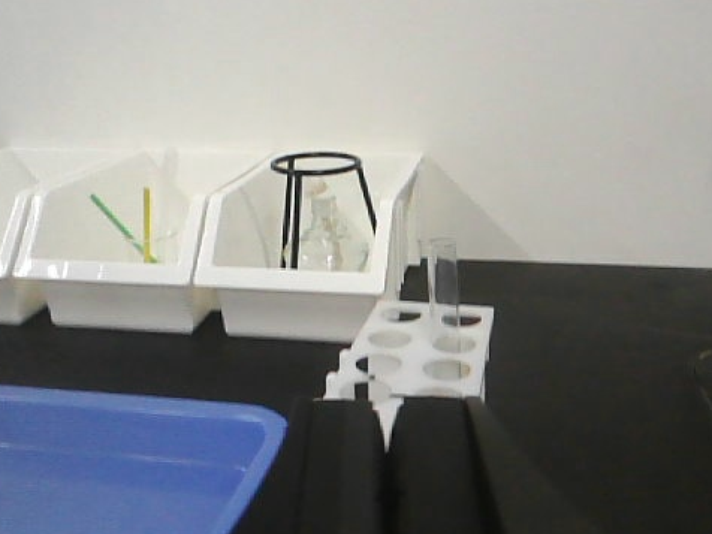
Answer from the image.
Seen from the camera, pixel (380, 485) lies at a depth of ninety-one millimetres.
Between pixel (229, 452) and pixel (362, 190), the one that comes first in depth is pixel (229, 452).
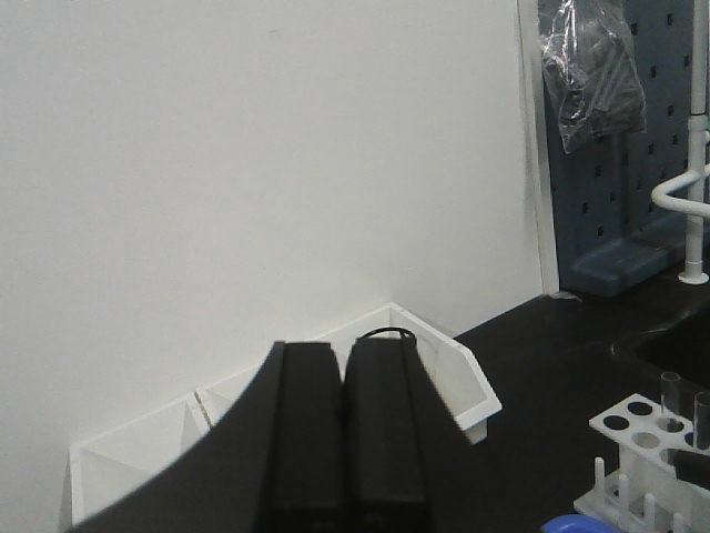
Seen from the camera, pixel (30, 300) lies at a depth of six hundred twelve millimetres.
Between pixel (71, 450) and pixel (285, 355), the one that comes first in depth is pixel (285, 355).
